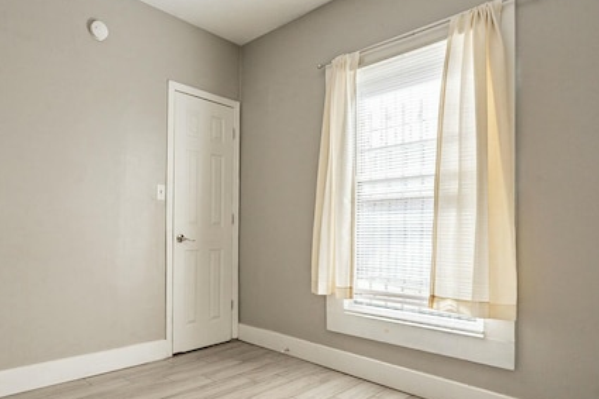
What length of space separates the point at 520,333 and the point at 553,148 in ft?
3.39

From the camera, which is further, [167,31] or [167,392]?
[167,31]

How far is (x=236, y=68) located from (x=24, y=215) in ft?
8.21

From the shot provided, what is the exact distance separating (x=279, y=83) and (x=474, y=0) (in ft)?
5.33

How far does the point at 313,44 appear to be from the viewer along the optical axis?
138 inches

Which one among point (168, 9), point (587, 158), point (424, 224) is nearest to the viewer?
point (587, 158)

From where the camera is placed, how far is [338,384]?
2.79m

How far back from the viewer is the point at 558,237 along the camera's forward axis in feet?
7.55

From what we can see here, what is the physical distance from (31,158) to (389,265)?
8.58 ft

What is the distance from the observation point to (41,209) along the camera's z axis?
2485 mm

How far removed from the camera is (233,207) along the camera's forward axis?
390 centimetres

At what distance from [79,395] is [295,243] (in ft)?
6.74

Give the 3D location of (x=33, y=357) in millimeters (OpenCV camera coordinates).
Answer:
(-1843, 1090, 2349)

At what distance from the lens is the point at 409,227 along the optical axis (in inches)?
110

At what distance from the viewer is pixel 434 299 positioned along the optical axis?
2.53 meters

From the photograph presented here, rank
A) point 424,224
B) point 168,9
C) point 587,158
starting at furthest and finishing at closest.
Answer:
point 168,9 → point 424,224 → point 587,158

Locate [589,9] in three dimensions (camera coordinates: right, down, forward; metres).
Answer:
(1.46, -0.96, 2.34)

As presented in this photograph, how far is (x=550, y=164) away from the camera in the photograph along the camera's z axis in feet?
7.75

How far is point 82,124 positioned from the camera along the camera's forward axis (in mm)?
2758

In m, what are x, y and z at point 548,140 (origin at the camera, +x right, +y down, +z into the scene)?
(1.33, -0.30, 2.37)

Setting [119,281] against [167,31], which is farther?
[167,31]

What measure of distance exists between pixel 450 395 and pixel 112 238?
264 cm

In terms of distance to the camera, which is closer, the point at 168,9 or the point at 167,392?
the point at 167,392
